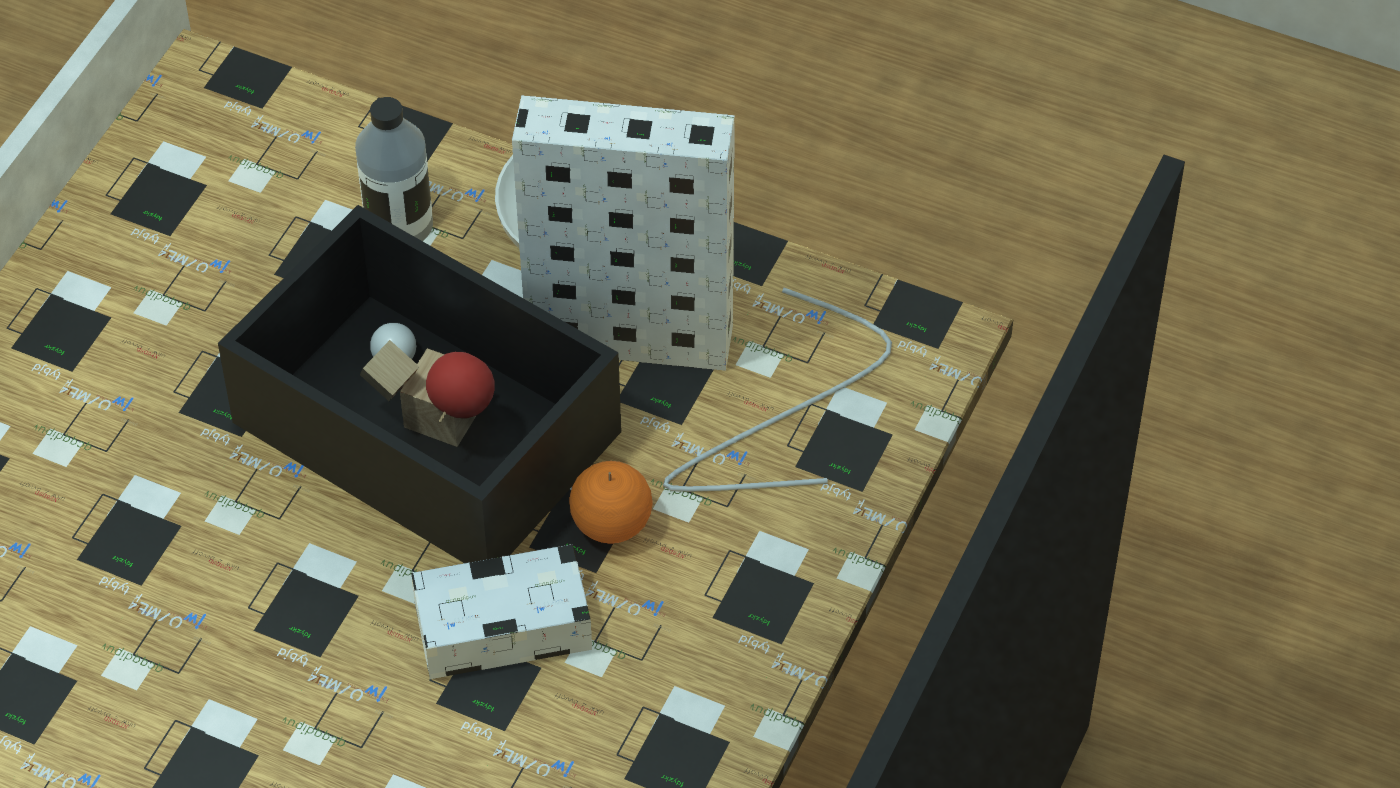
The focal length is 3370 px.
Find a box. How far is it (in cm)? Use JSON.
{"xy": [502, 611], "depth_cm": 294.0}
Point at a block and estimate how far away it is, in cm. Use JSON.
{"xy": [389, 370], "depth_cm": 304.8}
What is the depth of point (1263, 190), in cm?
416.0
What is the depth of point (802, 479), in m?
3.086
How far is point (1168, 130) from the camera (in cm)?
421.9
